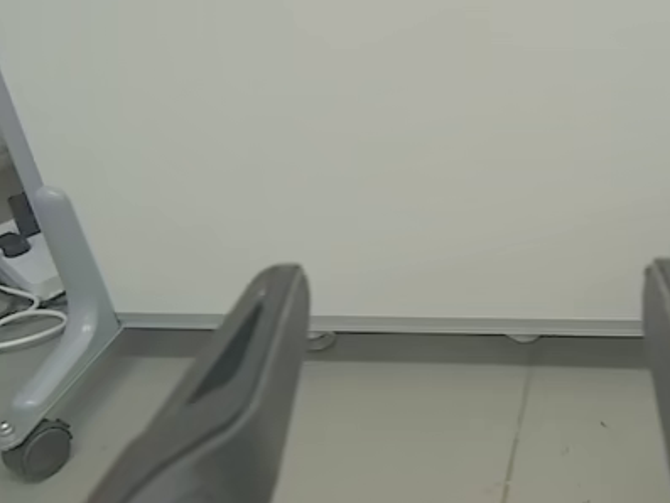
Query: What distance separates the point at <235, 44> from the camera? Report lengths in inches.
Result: About 30.7 in
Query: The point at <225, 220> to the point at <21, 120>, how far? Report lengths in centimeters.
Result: About 22.9 cm
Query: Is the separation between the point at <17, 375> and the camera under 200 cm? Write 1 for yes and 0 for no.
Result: 1
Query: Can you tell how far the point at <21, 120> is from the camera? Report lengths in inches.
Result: About 35.4 in
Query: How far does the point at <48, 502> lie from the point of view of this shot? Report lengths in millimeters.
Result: About 887 mm
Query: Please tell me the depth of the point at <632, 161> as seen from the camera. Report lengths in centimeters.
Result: About 72.9 cm
